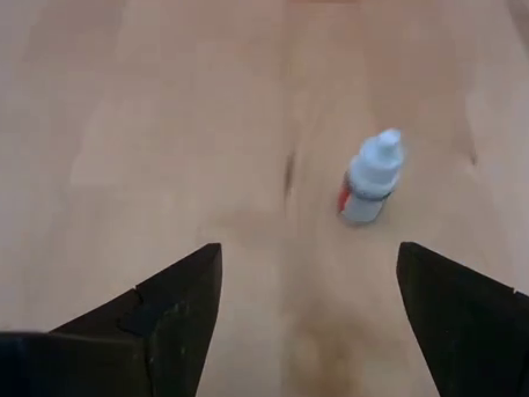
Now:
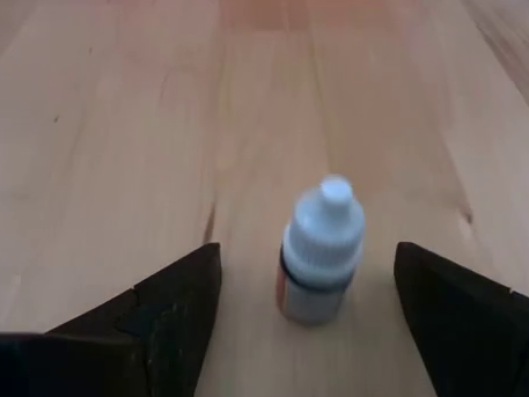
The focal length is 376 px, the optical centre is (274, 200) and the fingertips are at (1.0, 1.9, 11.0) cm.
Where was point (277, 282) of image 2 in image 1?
[340, 196]
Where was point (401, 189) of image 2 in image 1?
[426, 137]
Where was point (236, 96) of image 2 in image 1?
[304, 62]
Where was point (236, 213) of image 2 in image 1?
[309, 153]
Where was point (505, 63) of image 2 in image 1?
[523, 33]
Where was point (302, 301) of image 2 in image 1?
[356, 207]
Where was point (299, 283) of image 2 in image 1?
[356, 194]
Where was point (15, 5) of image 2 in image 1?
out of view
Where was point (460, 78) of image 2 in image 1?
[483, 48]
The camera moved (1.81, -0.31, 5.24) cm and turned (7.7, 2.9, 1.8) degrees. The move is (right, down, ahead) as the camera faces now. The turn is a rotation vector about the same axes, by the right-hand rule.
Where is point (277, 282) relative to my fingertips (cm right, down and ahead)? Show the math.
Match in image 1: (340, 196)
Lens distortion: small
Without the rotation = (340, 196) rotated by (-7.7, -2.9, -1.8) degrees = (322, 245)
Shift in x = 322 − 277 = 45 px
Pixels from centre = 322 − 274 = 48 px
Depth = (focal length × move right − pixels from centre × move ahead) ÷ shift = (376 × 1.81 − 48 × 5.24) ÷ 45 = (680.56 − 251.52) ÷ 45 = 429.04 ÷ 45 = 9.5 cm
Right of the camera = (x − centre x) × depth ÷ focal length = (277 − 274) × 9.5 ÷ 376 = 0.1 cm
Down from the camera = (y − centre y) × depth ÷ focal length = (282 − 200) × 9.5 ÷ 376 = 2.1 cm
Offset = (right, down, depth) − fingertips = (0.1, 2.1, 9.5) − (1.0, 1.9, 11.0) = (-0.9, 0.2, -1.5) cm
Between the fingers? yes
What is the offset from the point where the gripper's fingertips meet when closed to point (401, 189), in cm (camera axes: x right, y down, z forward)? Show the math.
Match in image 1: (426, 137)
Lens distortion: small
Without the rotation = (426, 137) rotated by (-7.7, -2.9, -1.8) degrees = (401, 185)
Shift in y = 185 − 189 = -4 px, too small to triangulate
Depth ≈ 13.4 cm
Right of the camera = (x − centre x) × depth ÷ focal length = (401 − 274) × 13.4 ÷ 376 = 4.5 cm
Down from the camera = (y − centre y) × depth ÷ focal length = (189 − 200) × 13.4 ÷ 376 = -0.4 cm
Offset = (right, down, depth) − fingertips = (4.5, -0.4, 13.4) − (1.0, 1.9, 11.0) = (3.5, -2.3, 2.4) cm
Between the fingers? no
